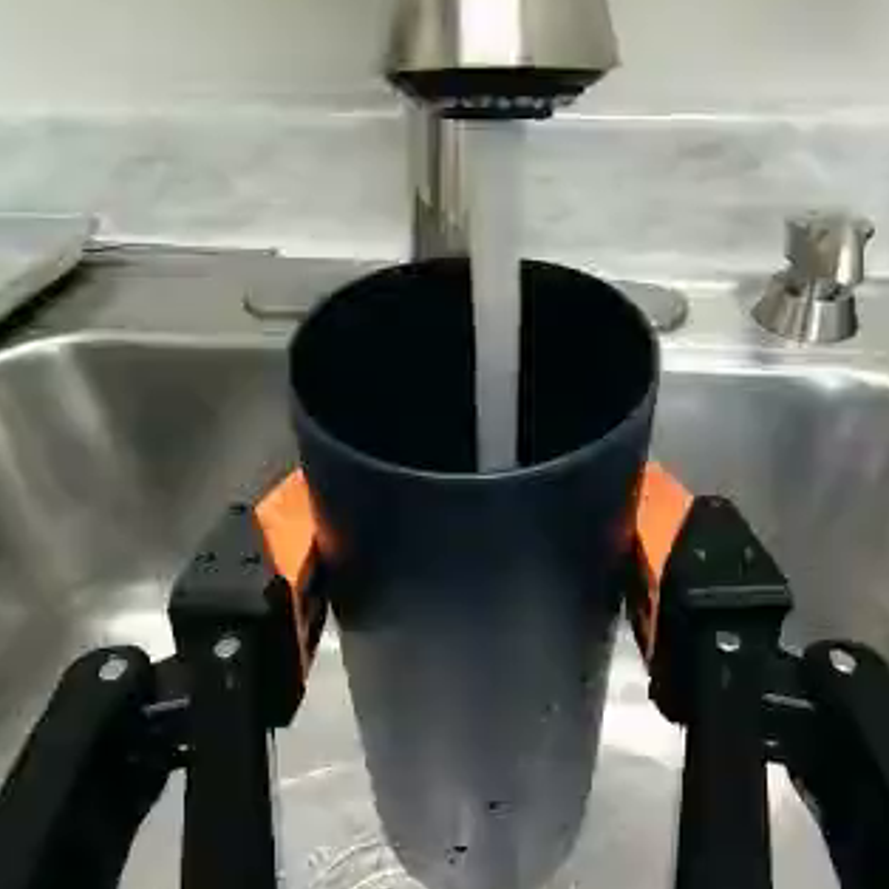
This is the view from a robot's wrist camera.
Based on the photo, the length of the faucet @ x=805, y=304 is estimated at 7.0 cm.
